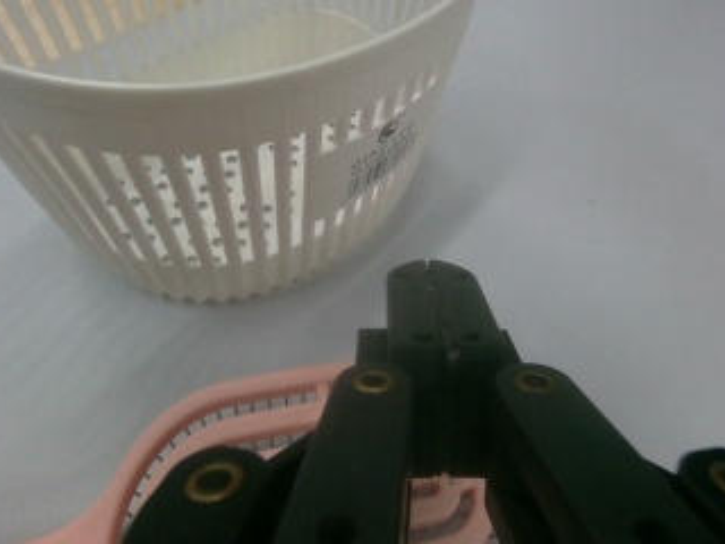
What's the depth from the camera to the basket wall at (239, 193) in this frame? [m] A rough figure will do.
0.13 m

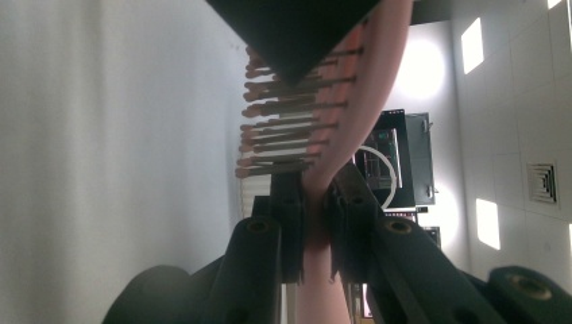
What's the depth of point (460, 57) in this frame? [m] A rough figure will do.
3.73 m

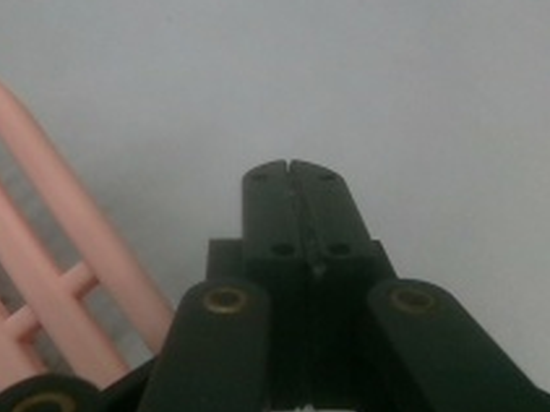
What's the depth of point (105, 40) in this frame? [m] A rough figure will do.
0.14 m

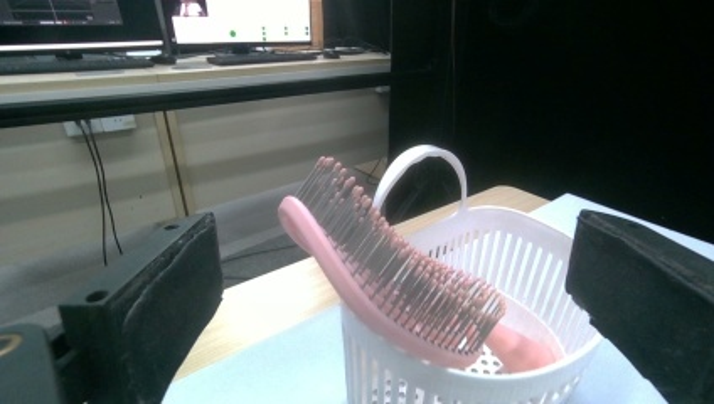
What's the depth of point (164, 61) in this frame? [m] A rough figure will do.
1.31 m

